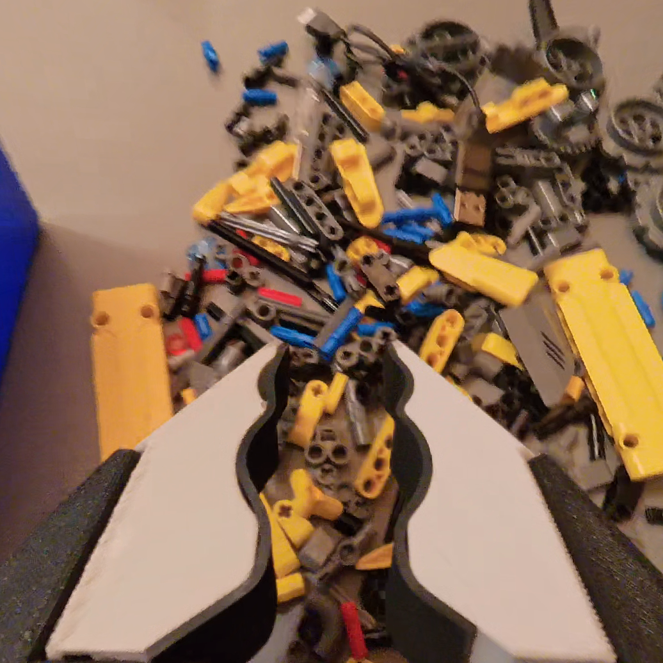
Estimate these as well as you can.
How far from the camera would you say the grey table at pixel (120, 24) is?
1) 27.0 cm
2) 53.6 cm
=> 1) 27.0 cm
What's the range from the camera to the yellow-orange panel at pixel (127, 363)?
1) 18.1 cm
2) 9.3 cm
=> 1) 18.1 cm
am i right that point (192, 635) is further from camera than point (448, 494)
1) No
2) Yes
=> 1) No
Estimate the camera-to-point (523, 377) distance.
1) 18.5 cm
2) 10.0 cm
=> 1) 18.5 cm
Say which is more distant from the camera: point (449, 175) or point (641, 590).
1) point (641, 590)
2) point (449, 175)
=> 2) point (449, 175)
